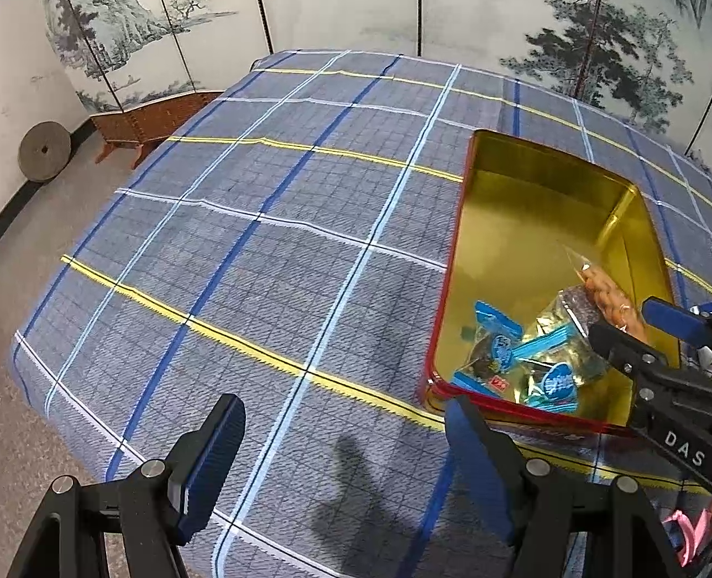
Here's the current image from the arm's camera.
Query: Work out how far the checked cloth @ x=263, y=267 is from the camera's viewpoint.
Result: Roughly 10.1 inches
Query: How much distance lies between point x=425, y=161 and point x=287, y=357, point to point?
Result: Roughly 9.1 inches
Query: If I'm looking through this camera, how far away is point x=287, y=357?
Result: Roughly 8.5 inches
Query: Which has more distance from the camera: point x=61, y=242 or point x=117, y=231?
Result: Point x=61, y=242
